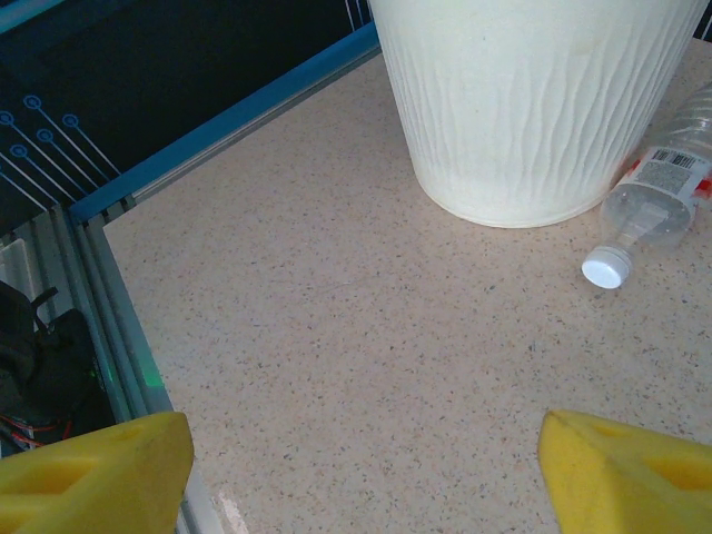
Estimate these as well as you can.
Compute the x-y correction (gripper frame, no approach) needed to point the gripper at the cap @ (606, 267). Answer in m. Shift 0.188 m to the right and 0.072 m down.
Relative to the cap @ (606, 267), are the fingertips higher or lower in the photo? The fingertips are lower in the photo.
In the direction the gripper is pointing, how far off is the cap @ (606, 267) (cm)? Estimated 23.1 cm.
